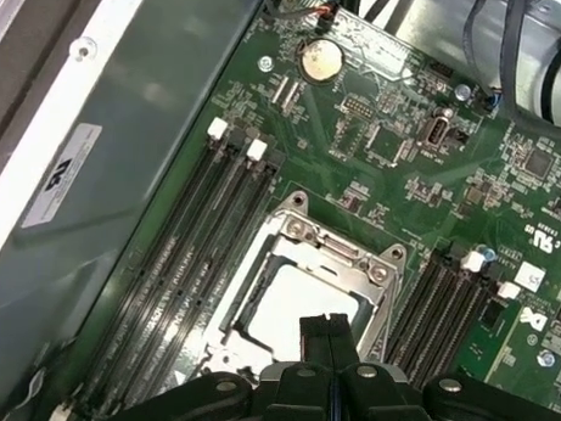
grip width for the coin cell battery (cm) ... 2.1
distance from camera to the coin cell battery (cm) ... 23.6
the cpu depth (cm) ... 22.7
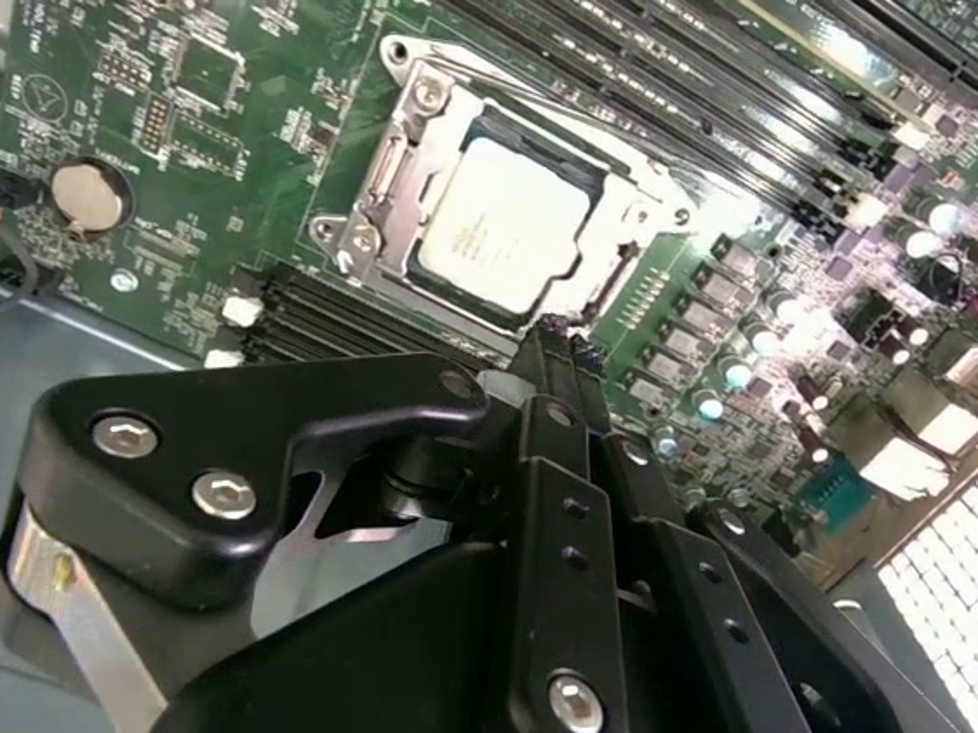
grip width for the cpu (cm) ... 4.3
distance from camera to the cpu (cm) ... 20.2
